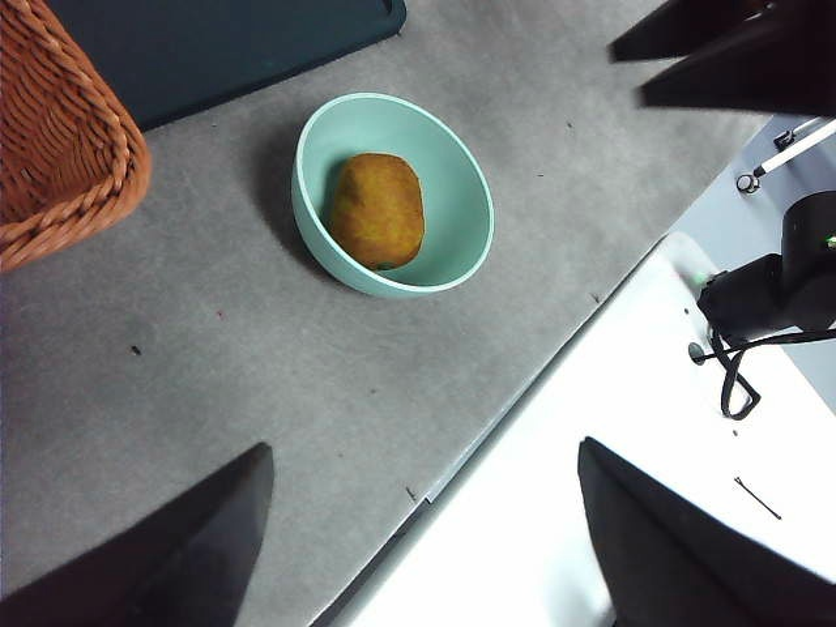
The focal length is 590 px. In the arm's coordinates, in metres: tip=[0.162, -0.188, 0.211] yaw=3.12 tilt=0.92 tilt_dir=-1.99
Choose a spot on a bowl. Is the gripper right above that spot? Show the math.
Bowl: at (353, 124)
Spot straight below the gripper: (244, 544)
Error right in the image ≈ 0.023 m
Error up in the image ≈ 0.229 m
Image right, in the arm's axes = (cos(yaw), sin(yaw)) = (cos(3.12), sin(3.12)) = (-1.000, 0.022)
Image up, in the arm's axes = (-sin(yaw), cos(yaw)) = (-0.022, -1.000)
Move = error right * image right + error up * image up = 0.023 * (-1.000, 0.022) + 0.229 * (-0.022, -1.000) = (-0.028, -0.228) m
Goal = tip + move = (0.162, -0.188) + (-0.028, -0.228) = (0.134, -0.416) m
Length of the move = sqrt((-0.028)^2 + (-0.228)^2) = 0.230 m
Lined up (within 0.02 m)? 0.230 >= 0.02, so no
